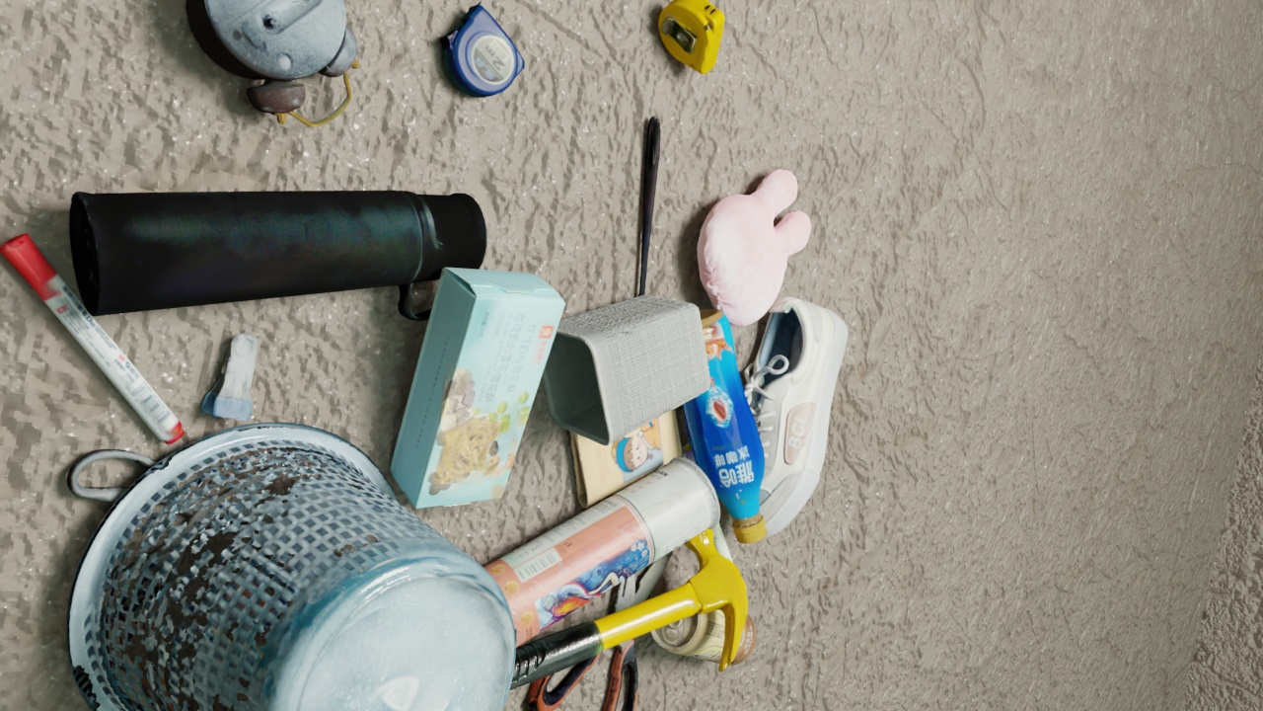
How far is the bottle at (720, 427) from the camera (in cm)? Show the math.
Edge pixels: (702, 310), (763, 538)
Actual size across the line of sight ~ 21.6 cm
Size in the image = sqrt((763 - 702)**2 + (538 - 310)**2) = 236 px
Focal length ~ 910 px
Depth = focal length * actual size / size in the image = 910 * 21.6 / 236 = 83.3 cm
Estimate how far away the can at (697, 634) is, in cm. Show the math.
Edge pixels: (652, 631), (752, 650)
Actual size across the line of sight ~ 9.9 cm
Size in the image = sqrt((752 - 652)**2 + (650 - 631)**2) = 102 px
Depth = focal length * actual size / size in the image = 910 * 9.9 / 102 = 88.3 cm
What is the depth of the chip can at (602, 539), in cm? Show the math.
Edge pixels: (507, 603), (713, 487)
Actual size across the line of sight ~ 19.8 cm
Size in the image = sqrt((713 - 507)**2 + (603 - 487)**2) = 236 px
Depth = focal length * actual size / size in the image = 910 * 19.8 / 236 = 76.3 cm
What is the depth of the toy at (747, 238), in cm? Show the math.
Edge pixels: (791, 171), (716, 308)
Actual size across the line of sight ~ 14.8 cm
Size in the image = sqrt((791 - 716)**2 + (308 - 171)**2) = 156 px
Depth = focal length * actual size / size in the image = 910 * 14.8 / 156 = 86.3 cm
